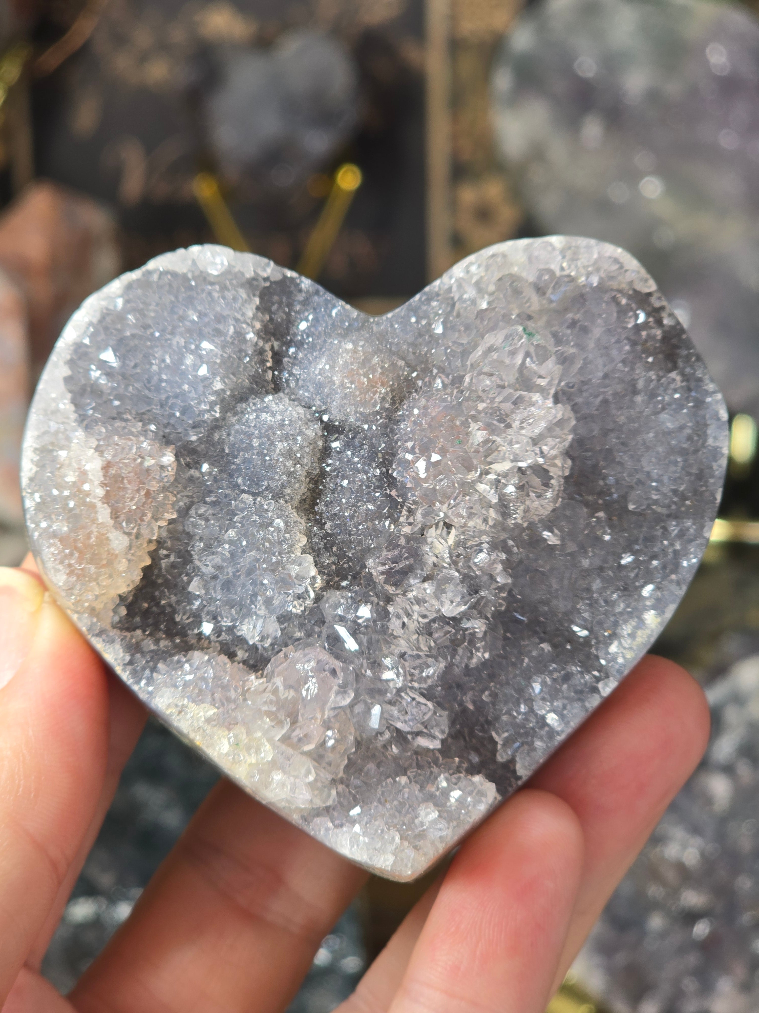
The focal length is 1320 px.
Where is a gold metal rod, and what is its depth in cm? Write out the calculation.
Position in the image: (330, 220)
Opposite edges: (306, 277), (354, 165)
Apparent size = sqrt((354 - 306)^2 + (277 - 165)^2) = 122 px
True size: about 2.3 cm
Depth = focal length * true size / apparent size = 1320 * 2.3 / 122 = 24.9 cm
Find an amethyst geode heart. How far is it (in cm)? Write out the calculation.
Position in the image: (377, 521)
Opposite edges: (33, 536), (716, 501)
Apparent size = sqrt((716 - 33)^2 + (536 - 501)^2) = 684 px
True size: about 7.4 cm
Depth = focal length * true size / apparent size = 1320 * 7.4 / 684 = 14.3 cm
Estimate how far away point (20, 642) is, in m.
0.141
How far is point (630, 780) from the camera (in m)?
0.153
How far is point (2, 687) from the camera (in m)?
0.140
